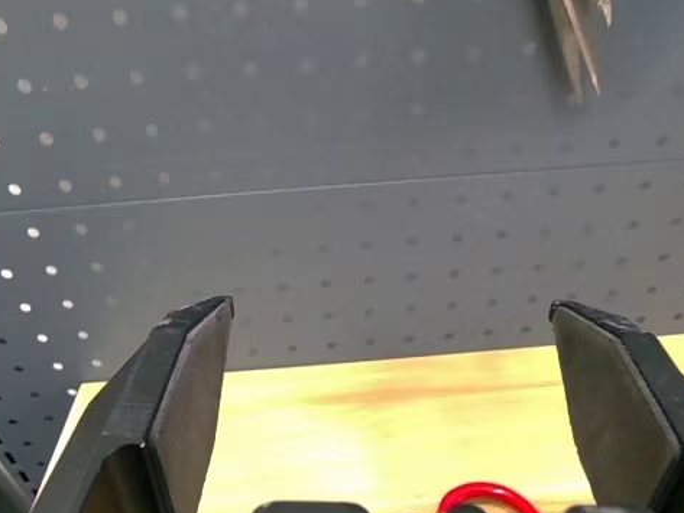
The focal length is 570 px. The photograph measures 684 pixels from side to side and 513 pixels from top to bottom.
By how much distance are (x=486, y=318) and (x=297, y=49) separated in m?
0.185

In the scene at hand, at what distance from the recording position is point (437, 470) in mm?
284

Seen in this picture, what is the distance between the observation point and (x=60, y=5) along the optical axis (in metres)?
0.229

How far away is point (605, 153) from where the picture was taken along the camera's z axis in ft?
0.906

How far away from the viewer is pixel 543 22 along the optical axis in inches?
9.42

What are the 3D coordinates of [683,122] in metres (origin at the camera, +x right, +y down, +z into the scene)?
(0.162, -0.064, 0.269)

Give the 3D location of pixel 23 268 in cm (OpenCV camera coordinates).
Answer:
(-16.7, 0.6, 29.8)

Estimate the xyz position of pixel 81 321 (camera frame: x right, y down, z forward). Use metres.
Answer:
(-0.147, 0.037, 0.320)

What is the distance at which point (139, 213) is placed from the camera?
0.927 feet

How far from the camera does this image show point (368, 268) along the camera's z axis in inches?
12.11

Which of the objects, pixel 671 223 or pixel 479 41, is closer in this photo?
pixel 479 41

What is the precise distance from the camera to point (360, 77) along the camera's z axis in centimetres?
25.0

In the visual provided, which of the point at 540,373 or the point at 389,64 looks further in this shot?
the point at 540,373

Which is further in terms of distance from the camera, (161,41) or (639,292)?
(639,292)

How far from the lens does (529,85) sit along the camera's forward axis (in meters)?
0.255

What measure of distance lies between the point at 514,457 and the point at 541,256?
0.109 m

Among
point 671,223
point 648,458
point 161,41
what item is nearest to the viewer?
point 648,458

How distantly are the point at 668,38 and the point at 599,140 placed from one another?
0.164 feet

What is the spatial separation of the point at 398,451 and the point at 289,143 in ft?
0.547

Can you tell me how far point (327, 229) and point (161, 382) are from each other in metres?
0.208

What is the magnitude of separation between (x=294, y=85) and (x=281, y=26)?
24 mm

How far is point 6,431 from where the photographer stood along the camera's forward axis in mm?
369

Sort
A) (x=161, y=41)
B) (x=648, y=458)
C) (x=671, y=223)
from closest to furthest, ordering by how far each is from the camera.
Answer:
(x=648, y=458)
(x=161, y=41)
(x=671, y=223)
